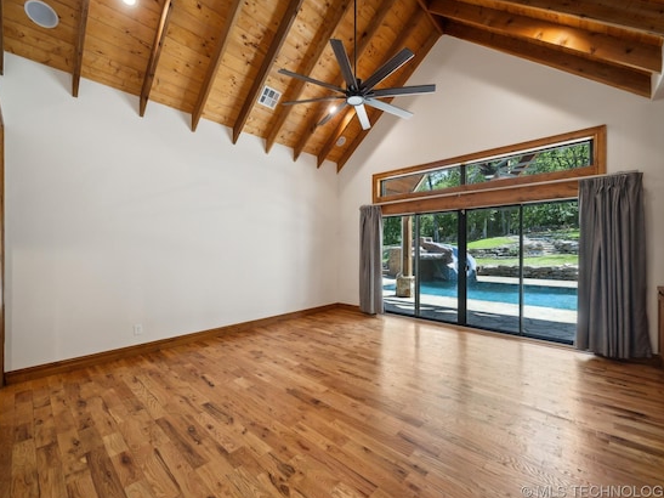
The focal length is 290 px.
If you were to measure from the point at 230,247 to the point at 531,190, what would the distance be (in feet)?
15.3

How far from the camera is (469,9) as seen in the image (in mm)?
3848

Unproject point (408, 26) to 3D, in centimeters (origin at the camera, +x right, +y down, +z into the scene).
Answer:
(124, -355, 457)

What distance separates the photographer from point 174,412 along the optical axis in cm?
257

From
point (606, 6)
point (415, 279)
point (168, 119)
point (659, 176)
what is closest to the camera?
point (606, 6)

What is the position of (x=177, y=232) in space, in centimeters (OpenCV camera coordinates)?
(-220, -24, 444)

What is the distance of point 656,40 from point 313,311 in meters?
6.05

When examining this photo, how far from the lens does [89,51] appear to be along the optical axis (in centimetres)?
357

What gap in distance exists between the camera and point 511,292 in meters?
4.27

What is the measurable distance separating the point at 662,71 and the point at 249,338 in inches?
230

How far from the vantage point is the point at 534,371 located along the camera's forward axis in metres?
3.05

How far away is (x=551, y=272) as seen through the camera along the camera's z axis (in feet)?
13.0

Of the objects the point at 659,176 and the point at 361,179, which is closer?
the point at 659,176

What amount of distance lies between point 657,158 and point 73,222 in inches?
265

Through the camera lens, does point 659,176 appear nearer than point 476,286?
Yes

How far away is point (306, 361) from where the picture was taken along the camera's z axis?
11.8 feet

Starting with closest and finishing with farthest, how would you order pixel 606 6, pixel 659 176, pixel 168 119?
pixel 606 6, pixel 659 176, pixel 168 119

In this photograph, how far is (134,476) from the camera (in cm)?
187

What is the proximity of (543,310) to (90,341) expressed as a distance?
6076 mm

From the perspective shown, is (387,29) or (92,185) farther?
(387,29)

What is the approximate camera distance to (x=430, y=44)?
499cm

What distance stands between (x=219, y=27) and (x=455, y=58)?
360 cm

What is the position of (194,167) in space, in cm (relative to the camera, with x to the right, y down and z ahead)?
(-204, -124, 461)
